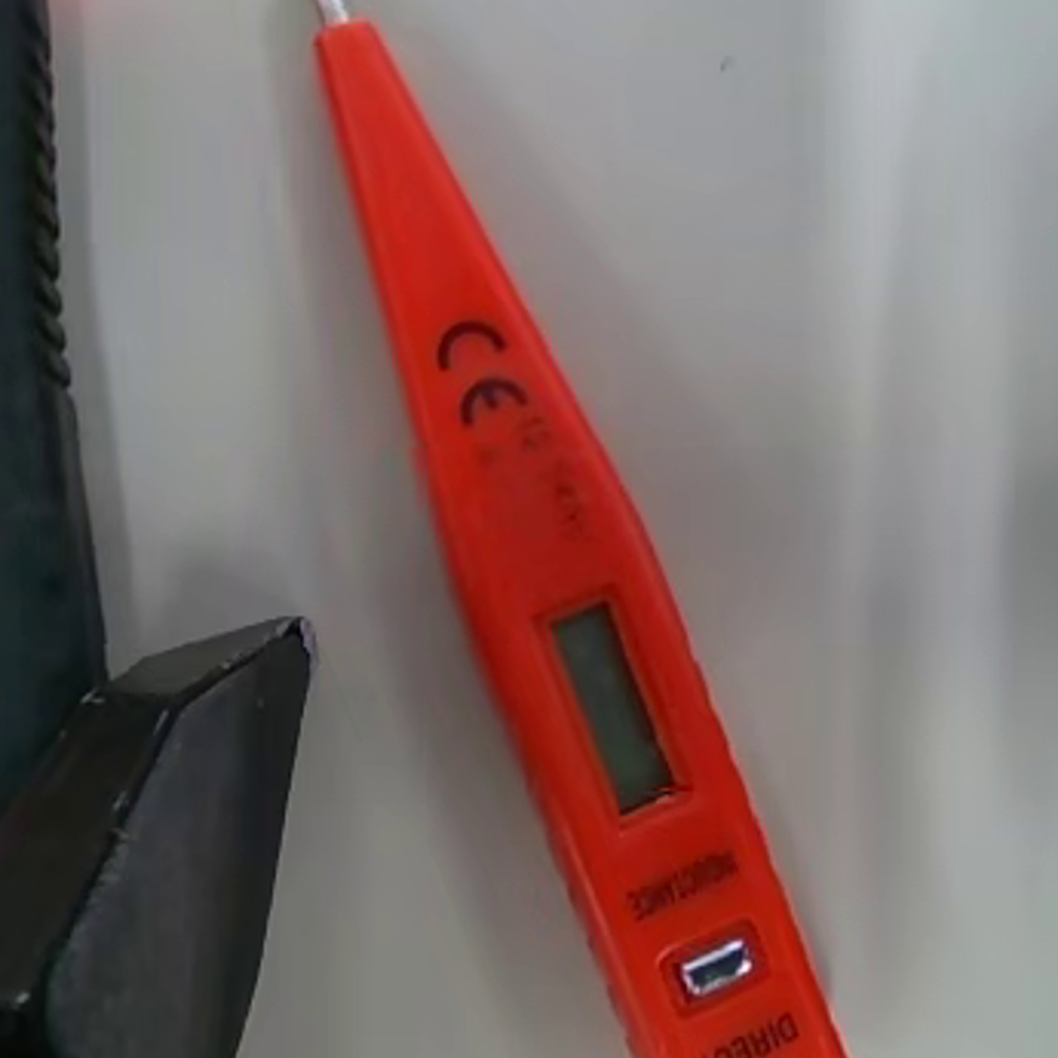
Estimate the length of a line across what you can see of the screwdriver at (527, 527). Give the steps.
Real size ≈ 1.6 cm
Edge pixels: (447, 558), (624, 490)
Apparent size = sqrt((624 - 447)^2 + (558 - 490)^2) = 190 px
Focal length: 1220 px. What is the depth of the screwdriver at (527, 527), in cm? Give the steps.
Distance = focal length * real size / apparent size = 1220 * 1.6 / 190 = 10.3 cm
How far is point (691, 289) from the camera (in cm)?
10.8
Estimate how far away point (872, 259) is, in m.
0.11
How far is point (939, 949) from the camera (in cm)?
11.5
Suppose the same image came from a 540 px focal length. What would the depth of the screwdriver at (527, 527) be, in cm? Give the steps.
Distance = focal length * real size / apparent size = 540 * 1.6 / 190 = 4.5 cm
